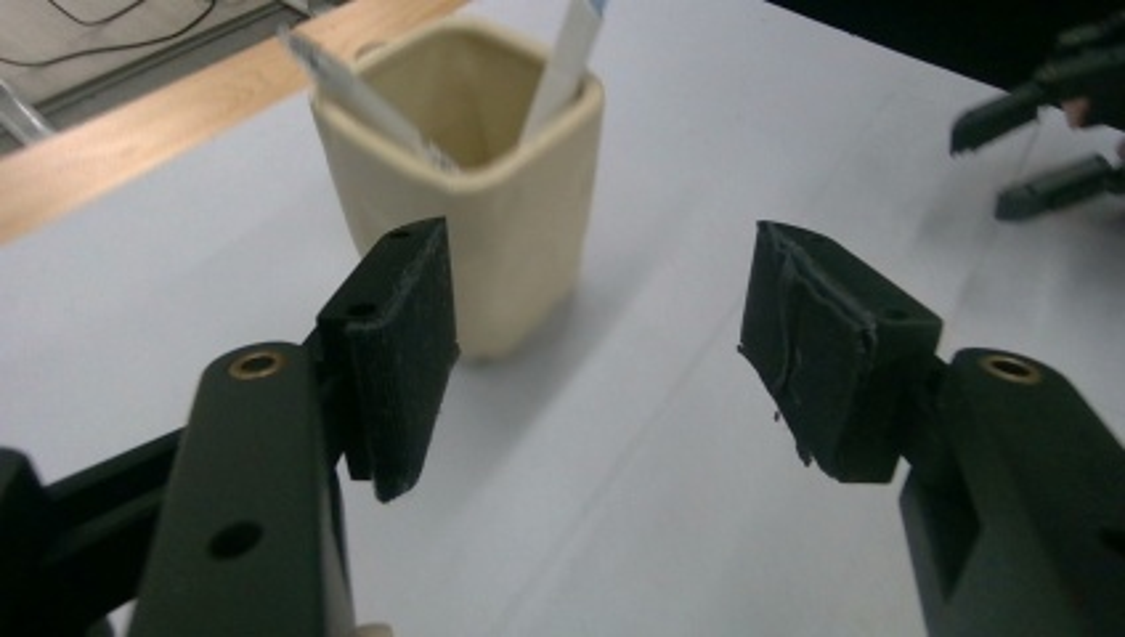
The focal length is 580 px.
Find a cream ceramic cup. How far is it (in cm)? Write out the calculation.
Location: (455, 72)
Opposite edges: (366, 56), (581, 265)
Apparent size = sqrt((581 - 366)^2 + (265 - 56)^2) = 300 px
True size ≈ 11.8 cm
Distance from the camera = focal length * true size / apparent size = 580 * 11.8 / 300 = 22.8 cm
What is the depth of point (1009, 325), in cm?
29.1
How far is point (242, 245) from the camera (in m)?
0.289
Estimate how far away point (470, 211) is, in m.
0.174
